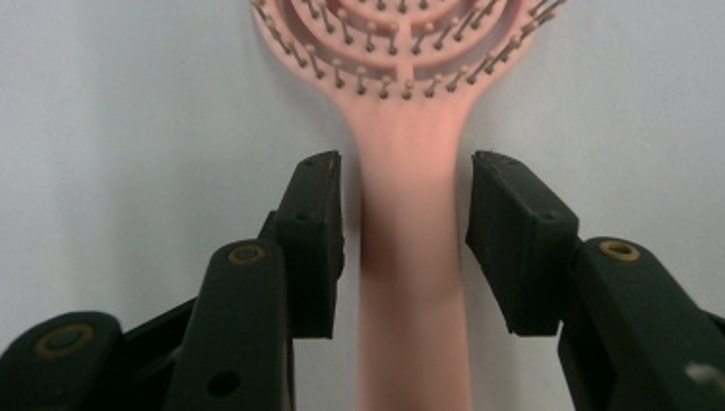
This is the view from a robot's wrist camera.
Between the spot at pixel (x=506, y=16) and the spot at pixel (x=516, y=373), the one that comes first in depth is the spot at pixel (x=506, y=16).
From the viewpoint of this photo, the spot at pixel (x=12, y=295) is 0.117 meters away.
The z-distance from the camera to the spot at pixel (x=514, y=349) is 0.117 meters.
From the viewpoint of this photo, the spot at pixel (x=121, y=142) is 0.113 meters away.
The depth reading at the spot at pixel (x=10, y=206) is 0.115 meters.
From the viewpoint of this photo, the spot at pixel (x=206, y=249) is 0.116 meters away.
